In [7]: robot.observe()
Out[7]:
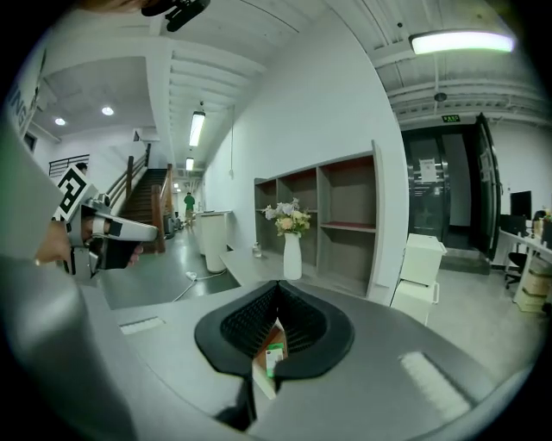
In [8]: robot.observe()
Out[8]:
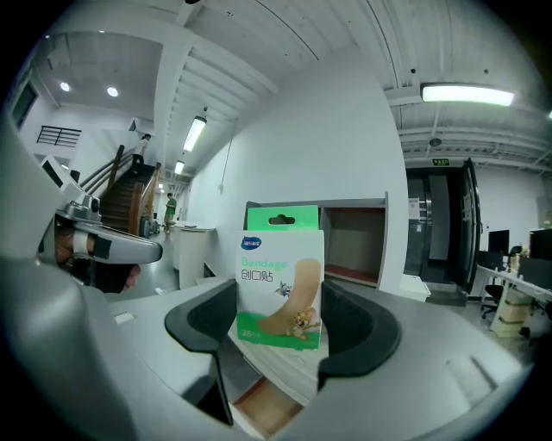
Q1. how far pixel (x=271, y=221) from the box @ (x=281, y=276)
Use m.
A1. 0.04 meters.

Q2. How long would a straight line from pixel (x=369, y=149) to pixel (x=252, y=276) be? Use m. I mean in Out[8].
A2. 0.74 meters.

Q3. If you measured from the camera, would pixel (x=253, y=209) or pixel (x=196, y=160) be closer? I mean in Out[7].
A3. Pixel (x=253, y=209).

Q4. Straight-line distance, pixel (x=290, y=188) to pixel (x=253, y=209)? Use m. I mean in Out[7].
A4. 0.63 meters.

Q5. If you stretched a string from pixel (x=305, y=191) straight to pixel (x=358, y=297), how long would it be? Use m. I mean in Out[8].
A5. 0.75 meters.

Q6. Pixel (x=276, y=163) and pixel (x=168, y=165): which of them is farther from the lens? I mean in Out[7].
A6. Pixel (x=168, y=165).

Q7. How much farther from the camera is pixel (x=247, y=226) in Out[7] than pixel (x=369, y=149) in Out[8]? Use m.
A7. 1.01 meters.

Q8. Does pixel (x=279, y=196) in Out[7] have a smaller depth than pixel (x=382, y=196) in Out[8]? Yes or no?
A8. No.

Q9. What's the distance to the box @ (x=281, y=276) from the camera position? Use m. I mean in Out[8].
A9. 0.09 meters.

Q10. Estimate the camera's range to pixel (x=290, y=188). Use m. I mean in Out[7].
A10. 0.85 meters.

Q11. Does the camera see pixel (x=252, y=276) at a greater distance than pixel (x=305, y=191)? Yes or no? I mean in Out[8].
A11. No.

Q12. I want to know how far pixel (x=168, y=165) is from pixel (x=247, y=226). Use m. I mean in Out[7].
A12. 3.91 meters.

